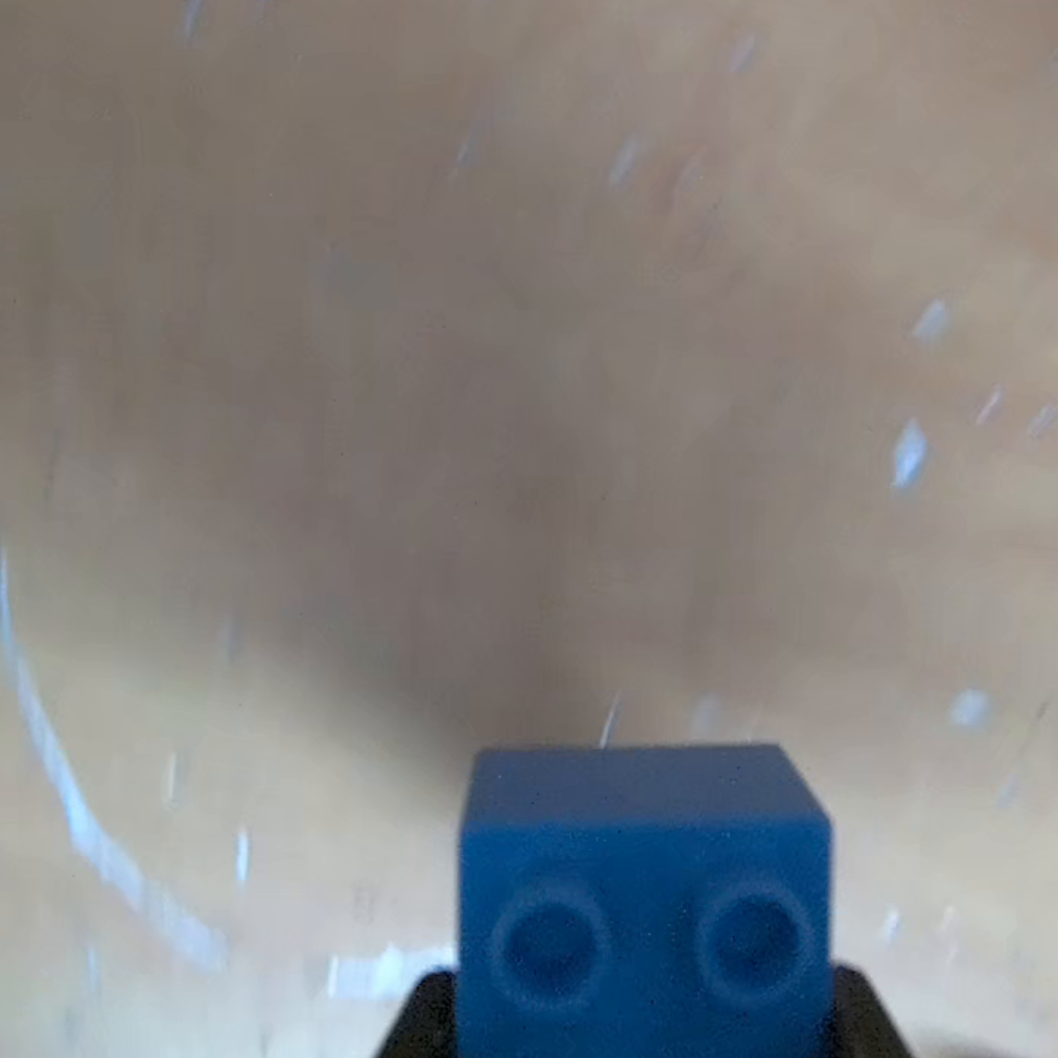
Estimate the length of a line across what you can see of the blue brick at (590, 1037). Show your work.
Real span ~ 3.0 cm
Endpoints: (457, 1036), (825, 1039)
Span in the image = sqrt((825 - 457)**2 + (1039 - 1036)**2) = 368 px
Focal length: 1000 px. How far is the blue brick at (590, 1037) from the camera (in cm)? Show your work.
Depth = focal length * real span / span in the image = 1000 * 3.0 / 368 = 8.2 cm
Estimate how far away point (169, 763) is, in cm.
15.3
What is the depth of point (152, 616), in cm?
15.4
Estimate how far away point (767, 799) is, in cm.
8.7
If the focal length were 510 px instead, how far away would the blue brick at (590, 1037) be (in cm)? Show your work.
Depth = focal length * real span / span in the image = 510 * 3.0 / 368 = 4.2 cm
